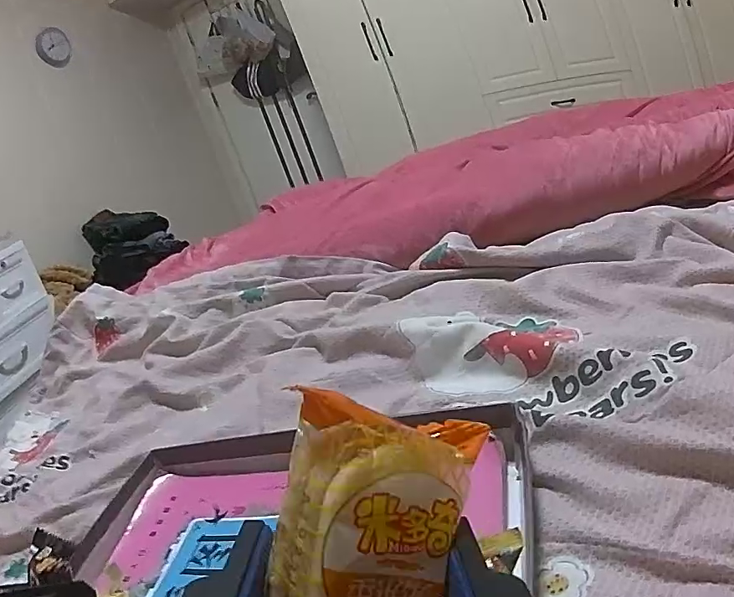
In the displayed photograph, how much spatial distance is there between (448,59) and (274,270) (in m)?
2.124

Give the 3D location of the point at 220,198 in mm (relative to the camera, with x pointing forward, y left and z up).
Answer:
(3410, 992, 717)

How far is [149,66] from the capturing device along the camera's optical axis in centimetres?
288.2

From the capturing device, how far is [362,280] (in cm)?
67.6

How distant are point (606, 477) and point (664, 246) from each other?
0.324 metres

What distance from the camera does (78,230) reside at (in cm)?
214.8

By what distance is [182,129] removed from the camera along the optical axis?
310.9cm

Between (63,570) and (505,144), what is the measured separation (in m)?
1.313

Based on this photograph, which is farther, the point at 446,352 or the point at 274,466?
the point at 446,352

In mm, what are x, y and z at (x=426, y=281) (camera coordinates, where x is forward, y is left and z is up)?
(587, -68, 20)

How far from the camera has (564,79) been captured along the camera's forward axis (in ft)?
7.547

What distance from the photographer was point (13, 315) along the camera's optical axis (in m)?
1.388

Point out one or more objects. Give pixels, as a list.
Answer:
- tray [519, 486]

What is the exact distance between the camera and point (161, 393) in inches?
20.77

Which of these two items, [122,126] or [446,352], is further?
[122,126]

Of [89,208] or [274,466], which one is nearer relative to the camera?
[274,466]

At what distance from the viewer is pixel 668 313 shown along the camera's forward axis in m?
0.374

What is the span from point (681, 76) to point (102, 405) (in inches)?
110.59
